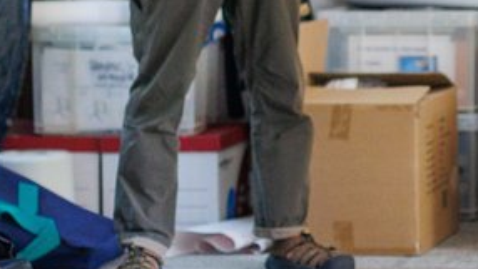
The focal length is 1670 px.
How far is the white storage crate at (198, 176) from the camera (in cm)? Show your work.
Endpoints: (99, 178), (242, 178)
Physical span ≈ 37.0 cm
Span in pixels = 242 - 99 = 143 px
Distance from the camera = focal length * physical span / span in pixels = 1670 * 37.0 / 143 = 432.1 cm
